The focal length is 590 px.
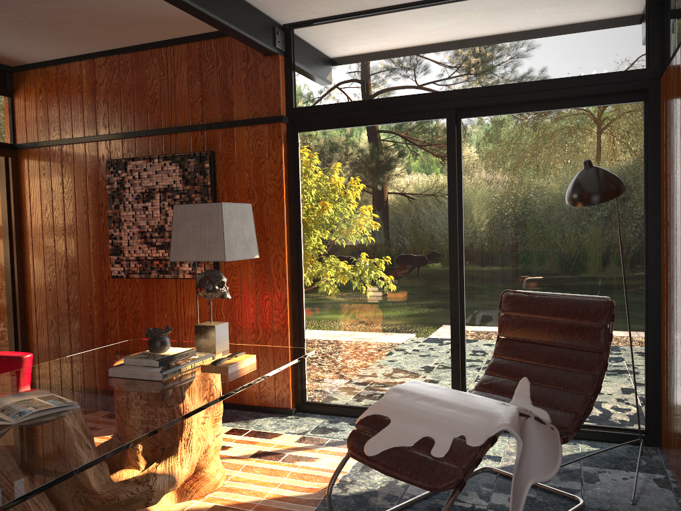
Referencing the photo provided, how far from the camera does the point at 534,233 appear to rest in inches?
135

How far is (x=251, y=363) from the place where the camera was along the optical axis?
8.63 ft

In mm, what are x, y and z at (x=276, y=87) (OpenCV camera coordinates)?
(-413, -1093, 3838)

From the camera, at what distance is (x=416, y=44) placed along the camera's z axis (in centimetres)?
357

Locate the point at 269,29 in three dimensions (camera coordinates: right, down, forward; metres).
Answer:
(-0.45, -1.42, 3.71)

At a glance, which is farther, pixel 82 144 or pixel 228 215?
pixel 82 144

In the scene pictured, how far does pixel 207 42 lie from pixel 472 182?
6.67 ft

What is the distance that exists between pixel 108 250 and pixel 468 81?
2.84m

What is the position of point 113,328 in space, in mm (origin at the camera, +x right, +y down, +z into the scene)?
(-1713, 549, 4447)

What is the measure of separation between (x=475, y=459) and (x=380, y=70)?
2487 millimetres

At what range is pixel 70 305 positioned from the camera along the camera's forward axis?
4.59 meters

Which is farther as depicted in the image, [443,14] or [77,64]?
[77,64]

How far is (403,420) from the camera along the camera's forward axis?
7.56 ft

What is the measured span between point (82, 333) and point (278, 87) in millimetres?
2440

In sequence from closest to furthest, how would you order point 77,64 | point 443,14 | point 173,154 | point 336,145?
point 443,14, point 336,145, point 173,154, point 77,64

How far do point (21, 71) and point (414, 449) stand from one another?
432cm

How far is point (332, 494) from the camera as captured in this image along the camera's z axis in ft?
8.96

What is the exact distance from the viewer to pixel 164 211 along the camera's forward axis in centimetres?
413

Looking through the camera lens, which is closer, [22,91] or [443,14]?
[443,14]

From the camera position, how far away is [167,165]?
410 cm

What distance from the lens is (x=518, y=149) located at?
343 cm

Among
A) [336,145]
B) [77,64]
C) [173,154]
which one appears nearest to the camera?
[336,145]

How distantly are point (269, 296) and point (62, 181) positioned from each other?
1.97 meters
